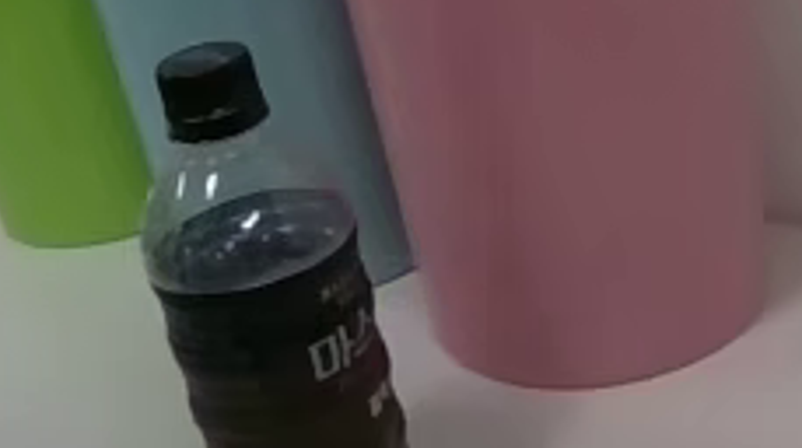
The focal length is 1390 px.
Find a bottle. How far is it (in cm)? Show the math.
Location: (264, 295)
Opposite edges: (173, 342), (367, 281)
Size in pixels = sqrt((367 - 173)**2 + (342 - 281)**2) = 203 px
Actual size ~ 6.4 cm
Distance from the camera = focal length * actual size / size in pixels = 1390 * 6.4 / 203 = 43.8 cm
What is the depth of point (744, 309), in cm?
55.8
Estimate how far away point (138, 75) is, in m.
0.621
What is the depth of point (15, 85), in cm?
71.3
